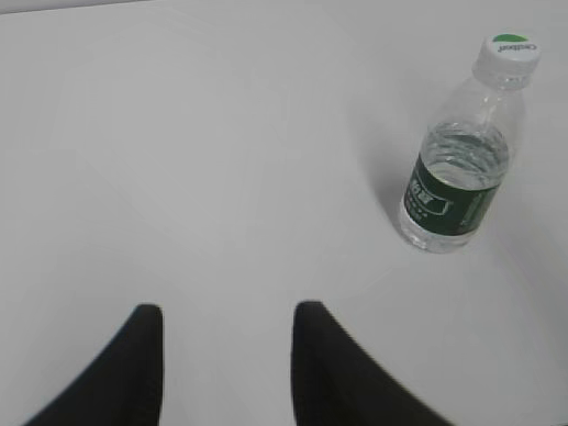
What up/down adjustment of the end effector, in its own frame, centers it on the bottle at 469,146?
It's 31mm down.

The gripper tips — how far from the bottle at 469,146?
Estimated at 301mm.

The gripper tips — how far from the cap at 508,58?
Estimated at 285mm.

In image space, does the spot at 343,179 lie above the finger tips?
Yes.

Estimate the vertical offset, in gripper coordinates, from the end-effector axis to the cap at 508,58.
Move 30mm up.

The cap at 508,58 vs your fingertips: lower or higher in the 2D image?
In the 2D image, the cap at 508,58 appears higher than the fingertips.

